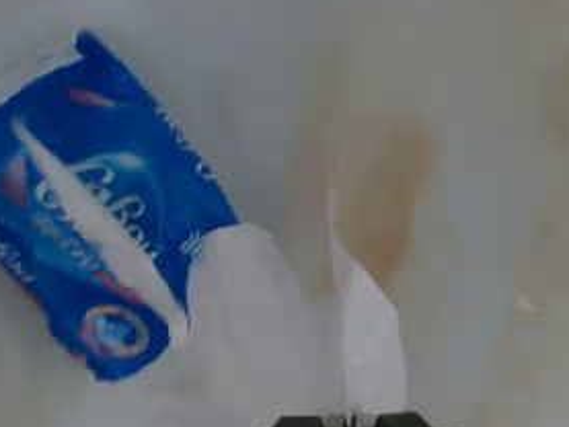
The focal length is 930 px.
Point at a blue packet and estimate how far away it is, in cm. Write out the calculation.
Location: (72, 97)
Opposite edges: (11, 274), (174, 123)
Size in pixels = √((174 − 11)² + (274 − 123)²) = 222 px
Actual size ≈ 10.4 cm
Distance from the camera = focal length × actual size / size in pixels = 930 × 10.4 / 222 = 43.6 cm
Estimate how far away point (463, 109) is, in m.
0.481
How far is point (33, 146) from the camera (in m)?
0.384
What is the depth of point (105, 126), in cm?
39.8
